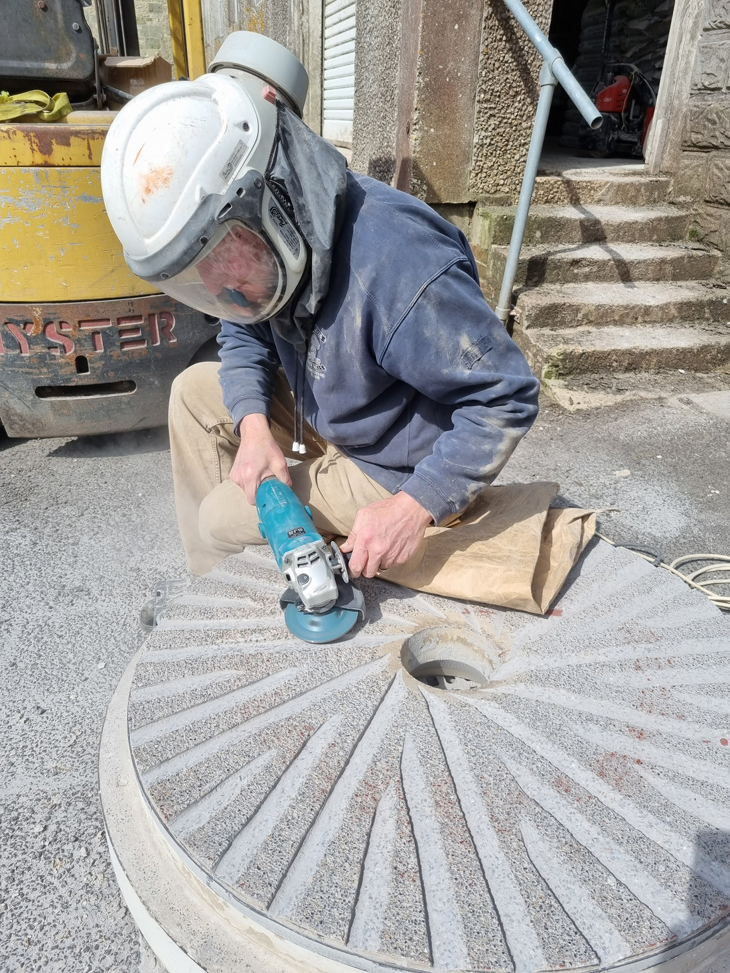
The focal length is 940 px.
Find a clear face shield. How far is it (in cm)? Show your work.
Location: (231, 276)
Opposite edges: (164, 291), (283, 266)
Span in the image = sqrt((283 - 164)^2 + (291 - 266)^2) = 122 px
Actual span ≈ 16.4 cm
Distance from the camera = focal length * actual span / span in the image = 940 * 16.4 / 122 = 126.4 cm
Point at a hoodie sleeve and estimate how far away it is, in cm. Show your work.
Location: (461, 383)
Opposite edges: (454, 264), (463, 509)
Span in the image = sqrt((463 - 454)^2 + (509 - 264)^2) = 245 px
Actual span ≈ 34.1 cm
Distance from the camera = focal length * actual span / span in the image = 940 * 34.1 / 245 = 130.8 cm
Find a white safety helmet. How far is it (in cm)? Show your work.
Location: (210, 183)
Opposite edges: (206, 312), (233, 34)
Span in the image = sqrt((233 - 206)^2 + (312 - 34)^2) = 279 px
Actual span ≈ 35.8 cm
Distance from the camera = focal length * actual span / span in the image = 940 * 35.8 / 279 = 120.6 cm
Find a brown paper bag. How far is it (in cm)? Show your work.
Location: (502, 551)
Opposite edges: (377, 576), (594, 523)
Span in the image = sqrt((594 - 377)^2 + (576 - 523)^2) = 223 px
Actual span ≈ 34.4 cm
Distance from the camera = focal length * actual span / span in the image = 940 * 34.4 / 223 = 145.0 cm
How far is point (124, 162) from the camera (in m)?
1.177
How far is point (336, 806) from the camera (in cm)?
110.6
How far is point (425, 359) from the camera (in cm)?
128.5
